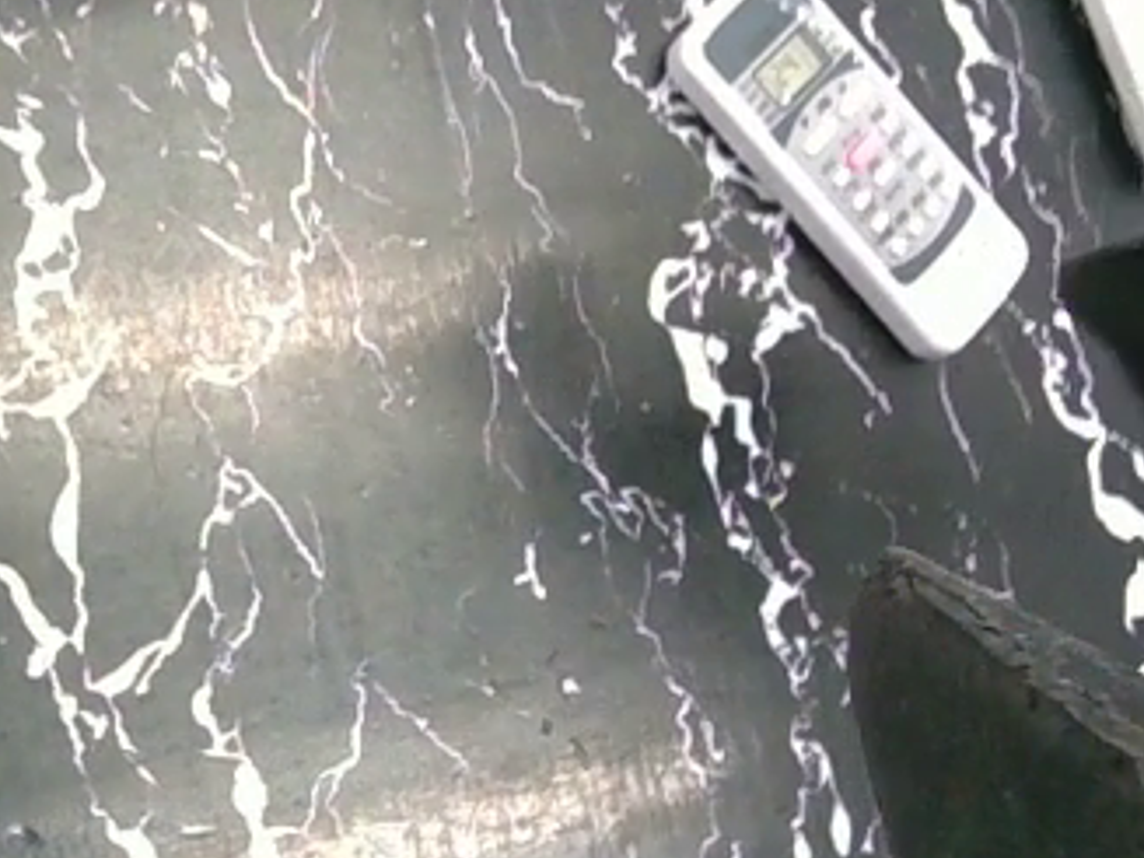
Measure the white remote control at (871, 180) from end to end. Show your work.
Real size ≈ 13.3 cm
Opposite edges: (715, 2), (989, 315)
Apparent size = sqrt((989 - 715)^2 + (315 - 2)^2) = 416 px
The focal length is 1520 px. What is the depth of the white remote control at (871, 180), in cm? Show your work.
Distance = focal length * real size / apparent size = 1520 * 13.3 / 416 = 48.6 cm
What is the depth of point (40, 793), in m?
0.39
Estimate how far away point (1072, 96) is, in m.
0.53
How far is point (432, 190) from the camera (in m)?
0.44
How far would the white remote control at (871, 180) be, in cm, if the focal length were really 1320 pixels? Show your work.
Distance = focal length * real size / apparent size = 1320 * 13.3 / 416 = 42.2 cm
